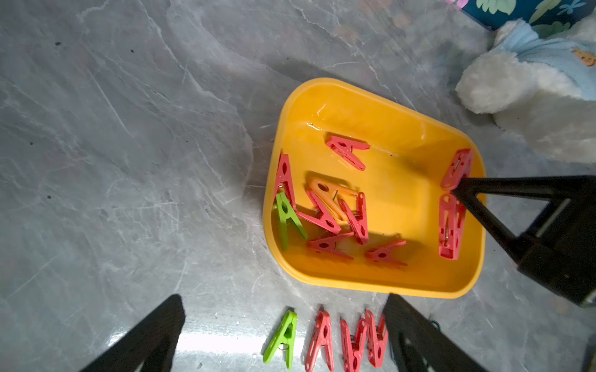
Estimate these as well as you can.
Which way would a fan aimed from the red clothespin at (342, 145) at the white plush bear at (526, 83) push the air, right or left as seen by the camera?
right

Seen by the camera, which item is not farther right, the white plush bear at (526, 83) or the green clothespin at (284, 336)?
the green clothespin

